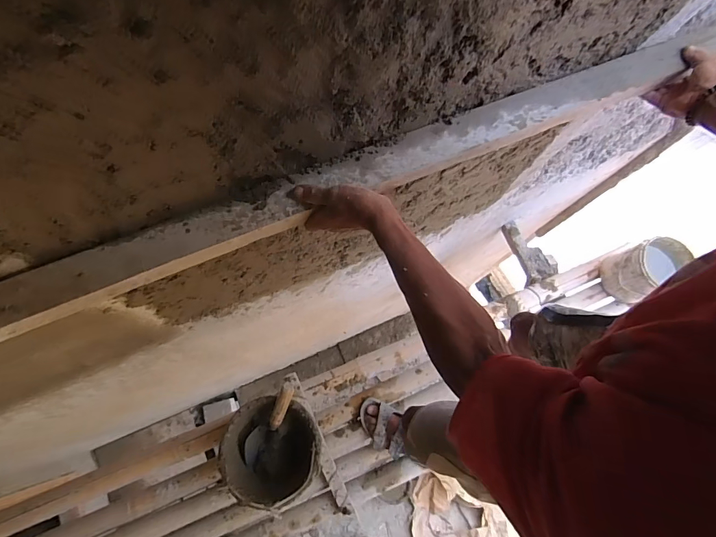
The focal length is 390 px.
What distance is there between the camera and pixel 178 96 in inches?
13.19

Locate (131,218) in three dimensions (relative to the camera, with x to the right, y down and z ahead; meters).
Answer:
(-0.266, -0.058, 0.462)

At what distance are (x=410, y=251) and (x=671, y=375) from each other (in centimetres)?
30.7

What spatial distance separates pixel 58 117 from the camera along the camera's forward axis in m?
0.309

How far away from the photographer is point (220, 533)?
3.468ft

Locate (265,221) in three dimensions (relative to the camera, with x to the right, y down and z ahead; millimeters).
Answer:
(-119, -60, 505)

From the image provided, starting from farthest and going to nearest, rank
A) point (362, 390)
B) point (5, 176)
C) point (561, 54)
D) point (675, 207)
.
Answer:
point (675, 207) → point (362, 390) → point (561, 54) → point (5, 176)

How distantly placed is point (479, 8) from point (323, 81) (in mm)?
175

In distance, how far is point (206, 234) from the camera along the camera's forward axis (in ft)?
1.620

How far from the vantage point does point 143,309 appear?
757 mm

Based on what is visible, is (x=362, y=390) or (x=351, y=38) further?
(x=362, y=390)

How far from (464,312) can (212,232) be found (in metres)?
0.321

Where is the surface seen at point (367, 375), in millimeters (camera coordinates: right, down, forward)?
(30, 327, 1204)

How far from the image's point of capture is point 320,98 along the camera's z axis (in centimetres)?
42.3

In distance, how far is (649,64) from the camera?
0.633 m

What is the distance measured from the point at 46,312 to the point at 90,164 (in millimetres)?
218

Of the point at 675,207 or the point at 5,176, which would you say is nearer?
the point at 5,176

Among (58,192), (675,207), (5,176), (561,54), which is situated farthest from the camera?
(675,207)

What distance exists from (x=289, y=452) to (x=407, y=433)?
1.575 feet

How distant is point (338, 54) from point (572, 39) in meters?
0.352

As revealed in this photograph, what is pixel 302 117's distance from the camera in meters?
0.432

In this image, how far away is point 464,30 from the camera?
1.388ft
